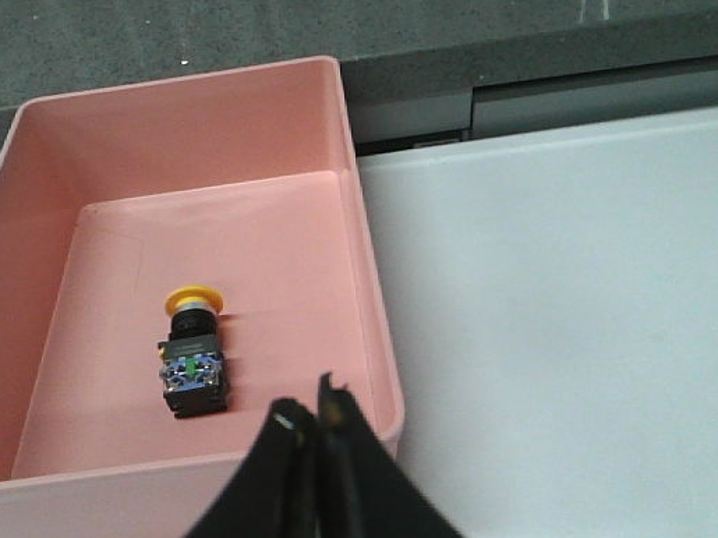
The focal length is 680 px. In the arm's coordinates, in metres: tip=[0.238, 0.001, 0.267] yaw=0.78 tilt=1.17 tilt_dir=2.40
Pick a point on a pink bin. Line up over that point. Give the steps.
Pink bin: at (35, 446)
Spot straight below the gripper: below the picture
Error right in the picture ≈ -0.205 m
Error up in the picture ≈ 0.165 m
Picture right, in the arm's axes = (cos(yaw), sin(yaw)) = (cos(0.78), sin(0.78)) = (0.711, 0.703)
Picture up, in the arm's axes = (-sin(yaw), cos(yaw)) = (-0.703, 0.711)
Move = error right * picture right + error up * picture up = -0.205 * (0.711, 0.703) + 0.165 * (-0.703, 0.711) = (-0.262, -0.027) m
Goal = tip + move = (0.238, 0.001) + (-0.262, -0.027) = (-0.024, -0.026) m
Length of the move = sqrt((-0.262)^2 + (-0.027)^2) = 0.263 m
Already lined up (within 0.02 m)? 0.263 >= 0.02, so no
